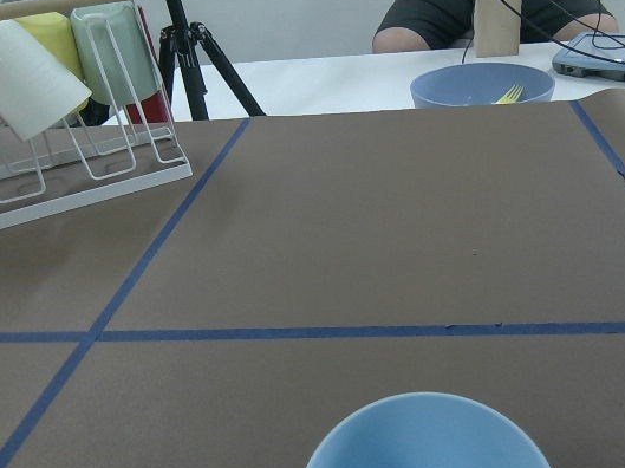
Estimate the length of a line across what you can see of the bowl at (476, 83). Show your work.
Real span ≈ 19.8 cm
Edge pixels: (410, 88), (553, 79)
Span in the image = √((553 - 410)² + (88 - 79)²) = 143 px
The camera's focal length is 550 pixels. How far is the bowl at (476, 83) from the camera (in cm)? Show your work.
Depth = focal length × real span / span in the image = 550 × 19.8 / 143 = 76.2 cm
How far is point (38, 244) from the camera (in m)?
0.47
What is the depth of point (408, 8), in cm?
140.0
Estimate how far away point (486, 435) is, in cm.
18.7
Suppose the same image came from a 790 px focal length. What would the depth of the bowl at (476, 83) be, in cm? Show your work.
Depth = focal length × real span / span in the image = 790 × 19.8 / 143 = 109.4 cm
